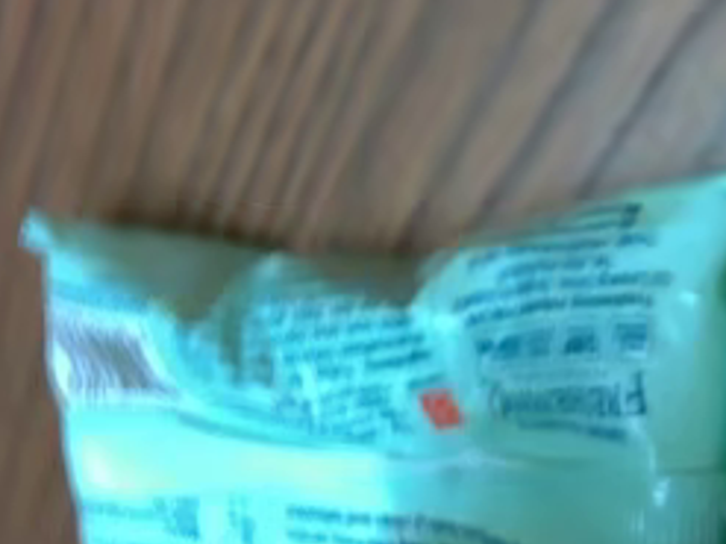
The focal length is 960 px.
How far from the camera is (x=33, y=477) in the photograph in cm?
19.0

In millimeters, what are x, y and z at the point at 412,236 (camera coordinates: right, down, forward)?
(8, -5, 138)

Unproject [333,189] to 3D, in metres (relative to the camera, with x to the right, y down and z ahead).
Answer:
(-0.004, -0.012, 0.145)

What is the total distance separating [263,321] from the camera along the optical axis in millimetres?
117

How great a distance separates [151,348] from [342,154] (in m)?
0.039

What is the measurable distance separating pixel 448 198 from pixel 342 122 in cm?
2.0

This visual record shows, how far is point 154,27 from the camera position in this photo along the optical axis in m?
0.160

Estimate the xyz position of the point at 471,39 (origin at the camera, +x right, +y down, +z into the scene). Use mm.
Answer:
(15, -31, 130)

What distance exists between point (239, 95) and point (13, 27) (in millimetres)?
49

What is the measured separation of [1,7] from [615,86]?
0.111 m

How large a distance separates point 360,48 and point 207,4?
2.8cm

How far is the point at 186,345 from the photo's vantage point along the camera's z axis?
12.4 centimetres

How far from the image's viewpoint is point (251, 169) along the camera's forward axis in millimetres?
153

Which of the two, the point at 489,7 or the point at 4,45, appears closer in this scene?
the point at 489,7

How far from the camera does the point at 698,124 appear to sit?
11.4 cm

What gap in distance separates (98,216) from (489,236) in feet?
0.239

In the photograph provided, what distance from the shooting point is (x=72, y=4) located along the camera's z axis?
0.169 m

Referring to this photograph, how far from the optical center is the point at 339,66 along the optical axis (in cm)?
14.2

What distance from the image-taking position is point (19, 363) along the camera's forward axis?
0.187m

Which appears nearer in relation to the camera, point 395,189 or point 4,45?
point 395,189
